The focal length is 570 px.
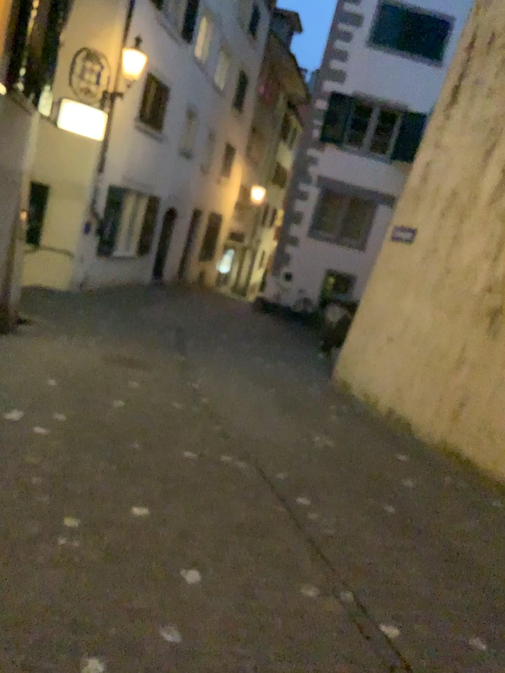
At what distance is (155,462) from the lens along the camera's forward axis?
13.2ft

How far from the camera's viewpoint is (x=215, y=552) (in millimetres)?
2898

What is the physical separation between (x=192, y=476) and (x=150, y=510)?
77 centimetres

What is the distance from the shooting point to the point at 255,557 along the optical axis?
296 centimetres

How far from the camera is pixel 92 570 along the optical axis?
2438 millimetres

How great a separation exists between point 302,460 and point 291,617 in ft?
8.23

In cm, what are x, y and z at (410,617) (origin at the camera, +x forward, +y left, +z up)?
(272, -76, -138)

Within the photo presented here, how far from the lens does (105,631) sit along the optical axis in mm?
2076

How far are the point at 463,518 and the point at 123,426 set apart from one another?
275 cm

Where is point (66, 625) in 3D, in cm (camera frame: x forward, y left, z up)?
(205, 67, -107)

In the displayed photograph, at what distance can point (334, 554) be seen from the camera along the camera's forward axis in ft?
10.6

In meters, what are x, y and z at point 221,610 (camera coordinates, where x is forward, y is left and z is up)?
(2.40, 0.13, -1.19)

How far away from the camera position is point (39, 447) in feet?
12.1

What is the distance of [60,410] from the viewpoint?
15.1 feet

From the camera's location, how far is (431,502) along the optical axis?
4.50 m
